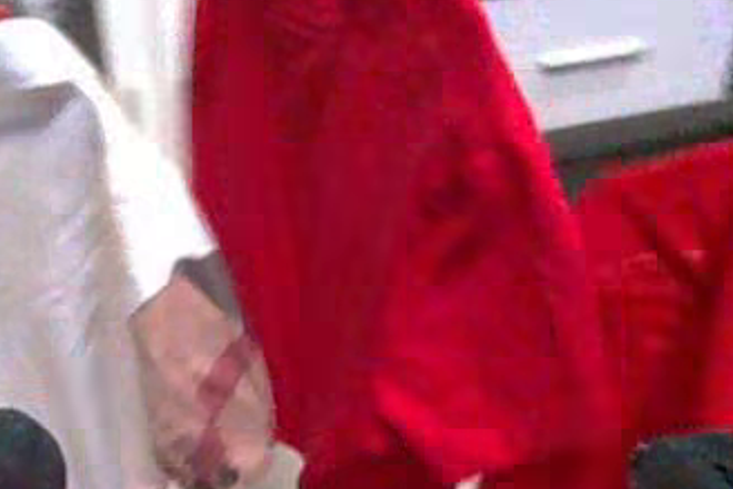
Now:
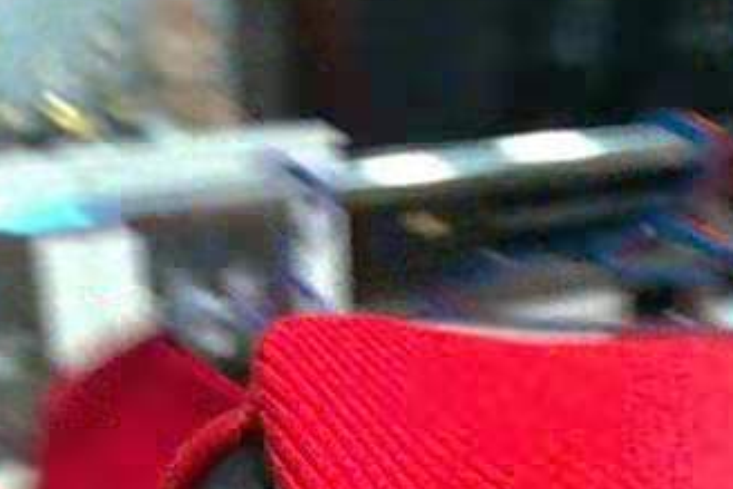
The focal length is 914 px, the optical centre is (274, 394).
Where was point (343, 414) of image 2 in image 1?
moved
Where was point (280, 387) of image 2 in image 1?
moved
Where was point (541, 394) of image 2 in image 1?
moved
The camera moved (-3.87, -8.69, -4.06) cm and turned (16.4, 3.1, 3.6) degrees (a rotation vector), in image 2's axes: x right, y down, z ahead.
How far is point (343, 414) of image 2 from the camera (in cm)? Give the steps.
In image 1: it moved, so can't triangulate
Estimated depth ~ 7.2 cm
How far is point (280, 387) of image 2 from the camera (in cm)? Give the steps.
In image 1: it moved, so can't triangulate
Estimated depth ~ 7.7 cm
